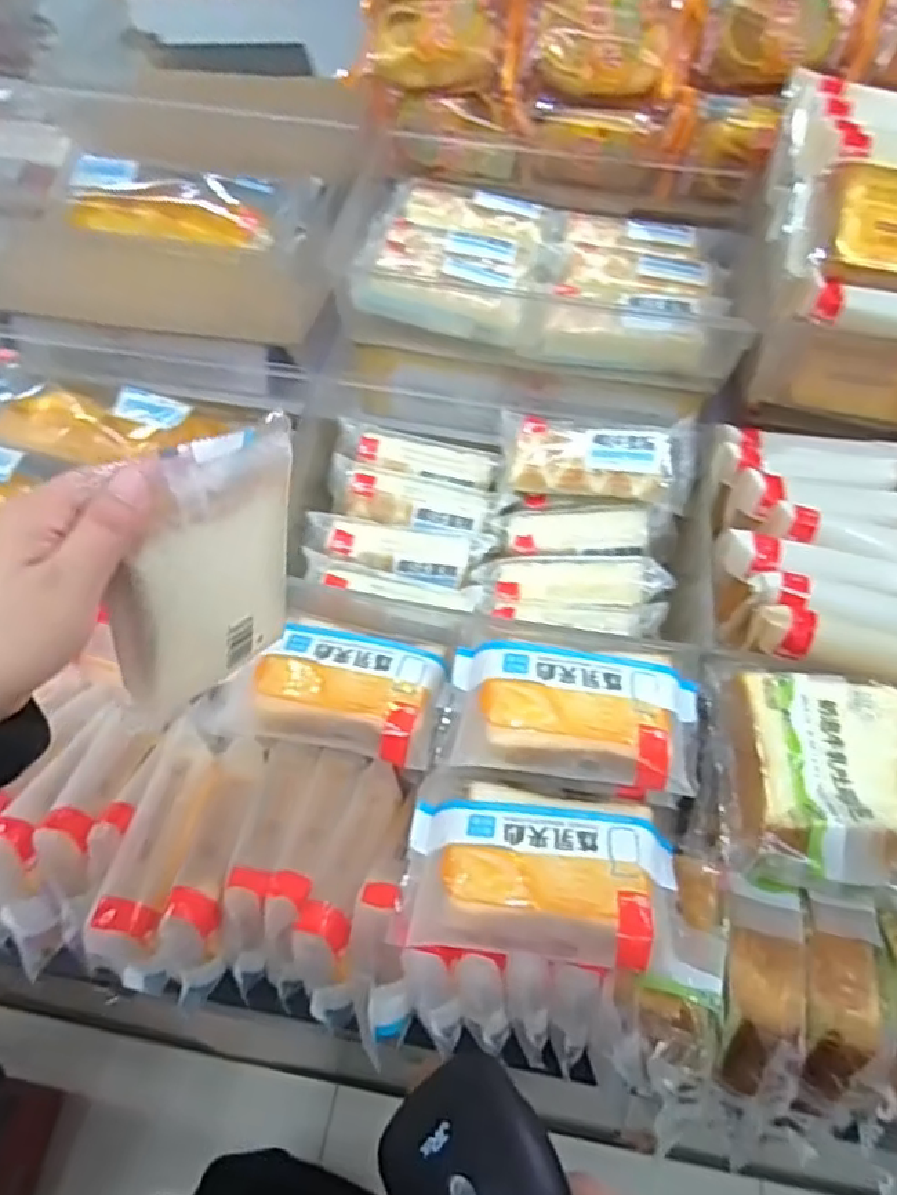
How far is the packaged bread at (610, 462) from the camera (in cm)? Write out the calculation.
Edges: (503, 459), (693, 466)
Physical size ~ 14.3 cm
Size in the image = sqrt((693 - 503)**2 + (466 - 459)**2) = 190 px
Focal length ~ 800 px
Depth = focal length * physical size / size in the image = 800 * 14.3 / 190 = 60.2 cm
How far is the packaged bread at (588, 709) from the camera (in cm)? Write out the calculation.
Edges: (456, 704), (697, 731)
Physical size ~ 14.0 cm
Size in the image = sqrt((697 - 456)**2 + (731 - 704)**2) = 243 px
Depth = focal length * physical size / size in the image = 800 * 14.0 / 243 = 46.1 cm
